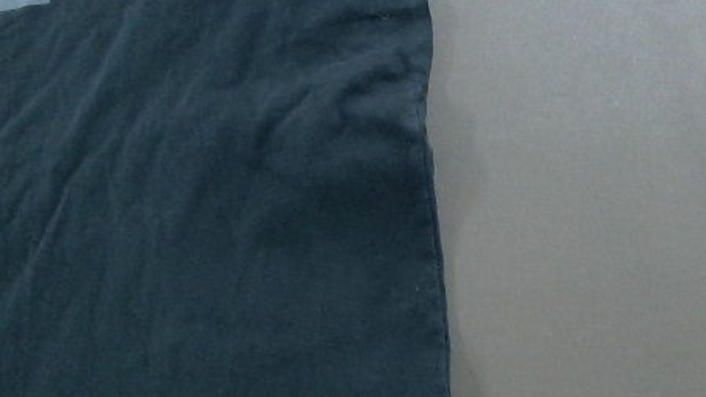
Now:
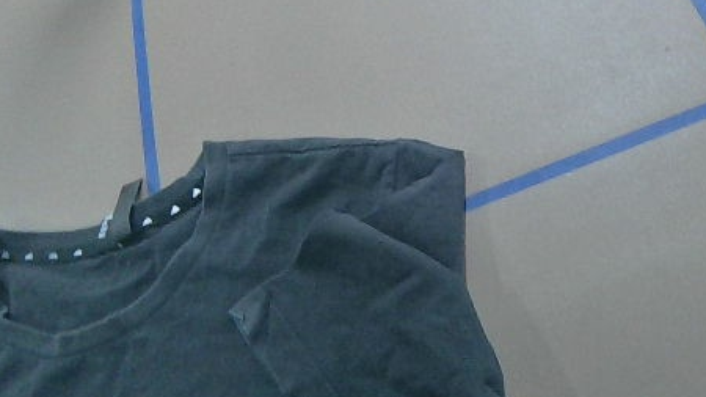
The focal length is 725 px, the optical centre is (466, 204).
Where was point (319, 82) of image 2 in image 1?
out of view
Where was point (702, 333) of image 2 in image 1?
[567, 55]
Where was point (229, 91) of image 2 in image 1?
out of view
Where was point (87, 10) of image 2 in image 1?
out of view
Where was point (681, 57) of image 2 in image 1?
out of view
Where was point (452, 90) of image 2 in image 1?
out of view
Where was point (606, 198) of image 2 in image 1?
out of view
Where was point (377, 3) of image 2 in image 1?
out of view
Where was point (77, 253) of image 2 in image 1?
out of view
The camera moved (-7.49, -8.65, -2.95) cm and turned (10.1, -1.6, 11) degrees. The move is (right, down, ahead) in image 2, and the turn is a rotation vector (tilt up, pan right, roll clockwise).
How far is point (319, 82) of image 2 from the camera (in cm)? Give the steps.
Match in image 1: out of view, so can't triangulate
Depth by eye ≈ 52.2 cm
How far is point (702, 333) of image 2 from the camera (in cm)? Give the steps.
Match in image 1: (567, 55)
Lens distortion: small
With the camera's turn undone = (567, 55) rotated by (-10.1, 1.6, -11) degrees = (567, 166)
Disparity in y = 166 − 333 = -167 px
Pixels from centre = 166 − 204 = -38 px
Depth = (focal length × move down − pixels from centre × move ahead) / disparity = (725 × (-8.65) − (-38) × (-2.95)) / (-167) = (-6271.25 − 112.1) / (-167) = -6383.35 / (-167) = 38.2 cm
